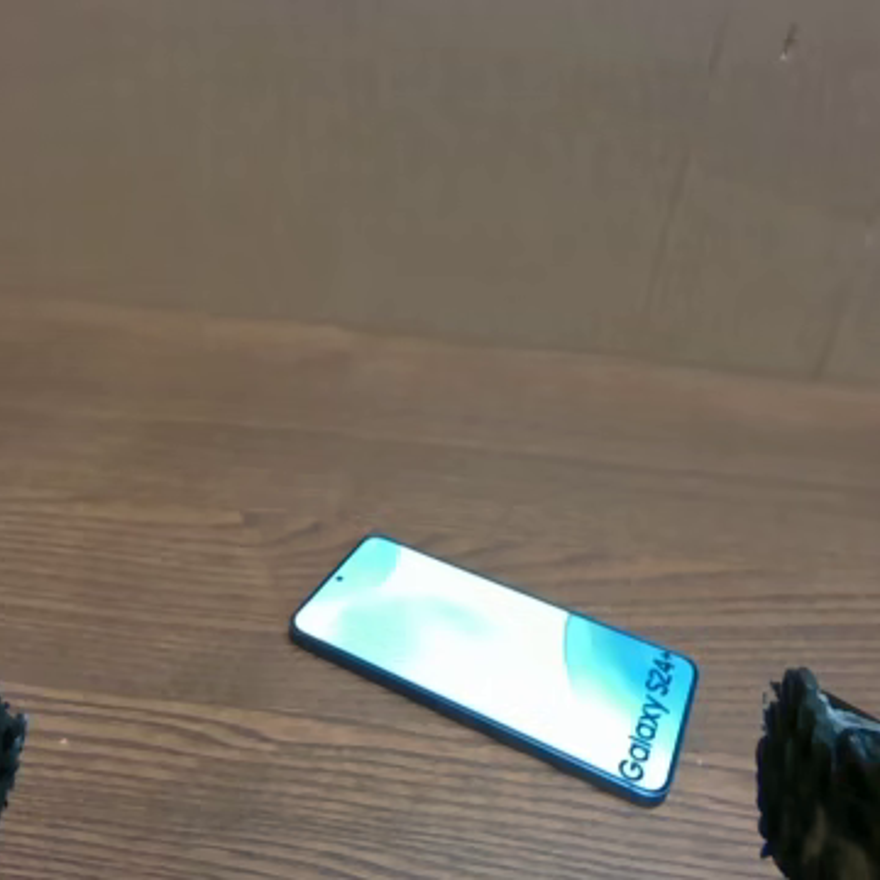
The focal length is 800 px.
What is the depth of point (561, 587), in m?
0.378
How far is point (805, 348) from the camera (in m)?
0.615
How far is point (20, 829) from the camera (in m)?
0.254
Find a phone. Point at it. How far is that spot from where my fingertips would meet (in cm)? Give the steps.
Where the fingertips would meet: at (390, 722), depth ~ 9.5 cm
Phone: at (529, 671), depth ~ 31.9 cm
Forward = object depth - fingertip depth = 31.9 - 9.5 = 22.4 cm
Right of the fingertips ~ 5.4 cm
Down from the fingertips ~ 5.9 cm
Total distance = sqrt(forward**2 + right**2 + down**2) = sqrt(22.4**2 + 5.4**2 + 5.9**2) = 23.8 cm
